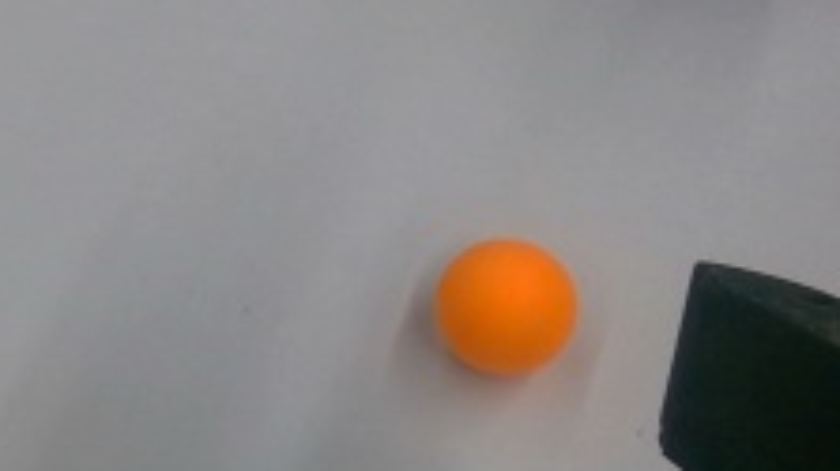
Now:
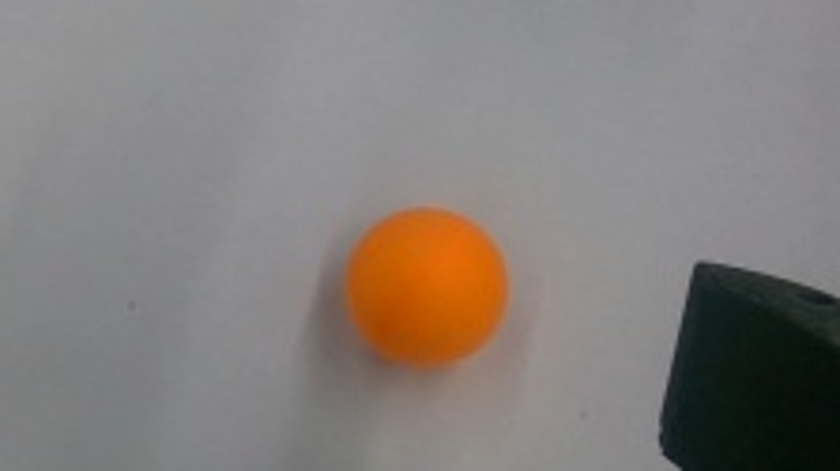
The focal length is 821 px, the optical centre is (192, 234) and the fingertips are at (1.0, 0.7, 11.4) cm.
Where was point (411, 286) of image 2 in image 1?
[487, 308]
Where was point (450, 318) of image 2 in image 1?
[521, 336]
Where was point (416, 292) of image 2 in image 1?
[492, 312]
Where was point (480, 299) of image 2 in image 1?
[550, 320]
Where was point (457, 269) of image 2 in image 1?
[530, 293]
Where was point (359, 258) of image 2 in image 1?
[446, 282]
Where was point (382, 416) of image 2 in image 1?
[456, 424]
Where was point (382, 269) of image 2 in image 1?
[464, 292]
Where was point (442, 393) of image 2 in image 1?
[512, 404]
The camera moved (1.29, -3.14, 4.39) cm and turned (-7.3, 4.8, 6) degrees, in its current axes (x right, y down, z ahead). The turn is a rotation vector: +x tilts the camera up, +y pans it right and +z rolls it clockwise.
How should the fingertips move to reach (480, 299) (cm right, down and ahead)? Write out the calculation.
Match in image 1: (550, 320)
Lens distortion: small
Corrected for the turn = (550, 320) rotated by (7.3, -4.8, -6) degrees = (471, 181)
Shift in y = 181 − 299 = -118 px
Pixels from centre = 181 − 234 = -53 px
Depth = (focal length × move down − pixels from centre × move ahead) ÷ shift = (821 × (-3.14) − (-53) × 4.39) ÷ (-118) = (-2577.94 − (-232.67)) ÷ (-118) = -2345.27 ÷ (-118) = 19.9 cm
Right of the camera = (x − centre x) × depth ÷ focal length = (480 − 192) × 19.9 ÷ 821 = 7.0 cm
Down from the camera = (y − centre y) × depth ÷ focal length = (299 − 234) × 19.9 ÷ 821 = 1.6 cm
From the fingertips = (right, down, depth) − fingertips = (7.0, 1.6, 19.9) − (1.0, 0.7, 11.4) = (6.0, 0.9, 8.5) cm
Would closing now pinch that exact spot? no
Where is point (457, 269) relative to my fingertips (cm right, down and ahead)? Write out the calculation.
Match in image 1: (530, 293)
Lens distortion: small
Corrected for the turn = (530, 293) rotated by (7.3, -4.8, -6) degrees = (451, 157)
Shift in y = 157 − 269 = -112 px
Pixels from centre = 157 − 234 = -77 px
Depth = (focal length × move down − pixels from centre × move ahead) ÷ shift = (821 × (-3.14) − (-77) × 4.39) ÷ (-112) = (-2577.94 − (-338.03)) ÷ (-112) = -2239.91 ÷ (-112) = 20.0 cm
Right of the camera = (x − centre x) × depth ÷ focal length = (457 − 192) × 20.0 ÷ 821 = 6.5 cm
Down from the camera = (y − centre y) × depth ÷ focal length = (269 − 234) × 20.0 ÷ 821 = 0.9 cm
From the fingertips = (right, down, depth) − fingertips = (6.5, 0.9, 20.0) − (1.0, 0.7, 11.4) = (5.5, 0.2, 8.6) cm
Would closing now pinch that exact spot? no
